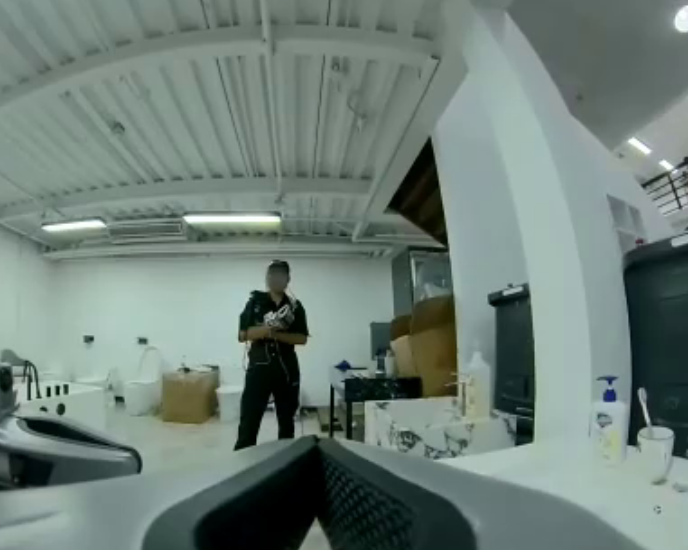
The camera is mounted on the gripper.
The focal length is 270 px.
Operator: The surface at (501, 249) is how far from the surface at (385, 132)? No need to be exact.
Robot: 1.5m
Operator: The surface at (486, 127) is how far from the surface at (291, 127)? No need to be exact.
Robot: 1.6m
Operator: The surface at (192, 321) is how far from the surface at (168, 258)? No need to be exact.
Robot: 1.1m
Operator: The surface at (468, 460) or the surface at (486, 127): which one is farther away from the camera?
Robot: the surface at (486, 127)
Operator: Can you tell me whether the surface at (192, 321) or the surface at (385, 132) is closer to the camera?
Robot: the surface at (385, 132)
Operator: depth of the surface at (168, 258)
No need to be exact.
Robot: 3.9m
